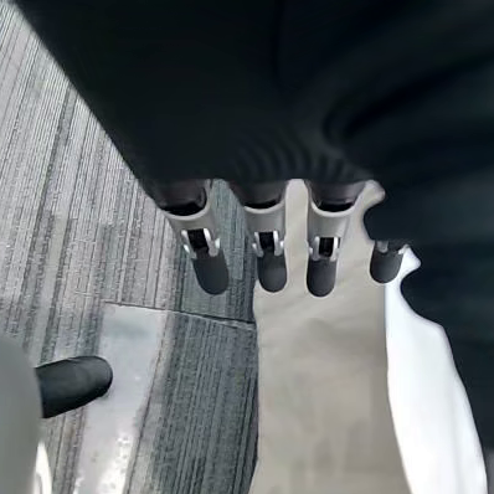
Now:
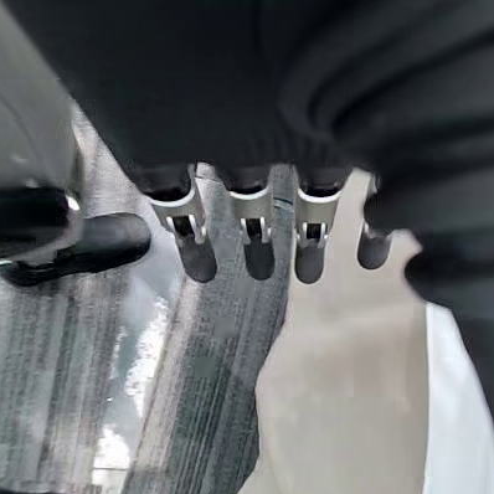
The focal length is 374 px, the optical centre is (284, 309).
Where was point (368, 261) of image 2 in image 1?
on the gripper
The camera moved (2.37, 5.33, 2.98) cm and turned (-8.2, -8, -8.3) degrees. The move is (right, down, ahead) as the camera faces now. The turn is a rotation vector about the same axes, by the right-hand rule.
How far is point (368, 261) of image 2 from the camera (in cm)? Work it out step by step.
In image 1: it moves with the camera, so can't triangulate
Depth ≈ 15.3 cm
